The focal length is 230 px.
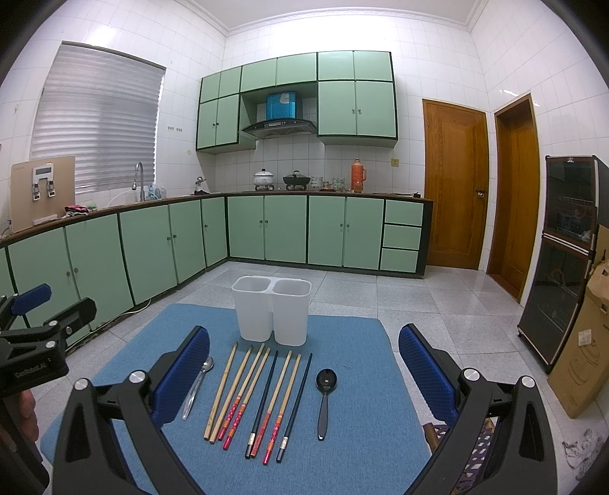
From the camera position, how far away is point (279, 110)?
219.6 cm

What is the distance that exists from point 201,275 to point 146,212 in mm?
911

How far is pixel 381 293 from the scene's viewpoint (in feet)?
6.03

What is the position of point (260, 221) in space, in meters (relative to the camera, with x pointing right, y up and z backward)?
(-0.456, 0.387, -2.374)

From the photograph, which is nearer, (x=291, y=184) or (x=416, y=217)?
(x=416, y=217)

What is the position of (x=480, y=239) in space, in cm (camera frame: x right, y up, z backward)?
(215.8, 24.0, -227.9)

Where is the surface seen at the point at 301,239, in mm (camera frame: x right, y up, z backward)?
(-33, 197, -2319)

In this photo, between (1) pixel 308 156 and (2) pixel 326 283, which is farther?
(1) pixel 308 156

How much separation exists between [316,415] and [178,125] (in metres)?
2.88

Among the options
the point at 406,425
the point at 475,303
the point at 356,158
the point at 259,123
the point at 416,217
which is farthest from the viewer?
the point at 356,158

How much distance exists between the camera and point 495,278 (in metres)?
2.02

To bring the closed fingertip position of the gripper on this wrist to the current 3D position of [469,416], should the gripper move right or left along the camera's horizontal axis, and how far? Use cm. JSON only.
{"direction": "right", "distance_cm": 4.8}

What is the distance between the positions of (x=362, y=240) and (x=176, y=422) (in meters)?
2.09

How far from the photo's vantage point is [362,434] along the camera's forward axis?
24.6 cm

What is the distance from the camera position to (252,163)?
2744 mm

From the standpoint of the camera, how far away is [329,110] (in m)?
1.94

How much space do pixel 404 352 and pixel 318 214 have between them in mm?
2149

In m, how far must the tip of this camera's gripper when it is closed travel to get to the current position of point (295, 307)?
0.29

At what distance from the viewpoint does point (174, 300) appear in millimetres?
1619

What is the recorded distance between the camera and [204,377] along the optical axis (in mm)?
343

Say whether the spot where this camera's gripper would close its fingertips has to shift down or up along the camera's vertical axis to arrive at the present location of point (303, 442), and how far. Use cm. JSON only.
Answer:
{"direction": "down", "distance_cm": 20.4}

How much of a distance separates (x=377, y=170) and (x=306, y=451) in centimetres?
263.8

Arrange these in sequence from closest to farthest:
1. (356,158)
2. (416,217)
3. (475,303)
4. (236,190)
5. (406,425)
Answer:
(406,425) → (475,303) → (416,217) → (356,158) → (236,190)

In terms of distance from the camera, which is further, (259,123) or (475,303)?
(259,123)

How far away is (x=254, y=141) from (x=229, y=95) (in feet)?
2.24

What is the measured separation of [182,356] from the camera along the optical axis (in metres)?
0.08

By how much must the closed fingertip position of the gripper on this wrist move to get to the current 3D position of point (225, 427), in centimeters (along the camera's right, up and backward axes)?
(-11.1, -19.6, -11.9)
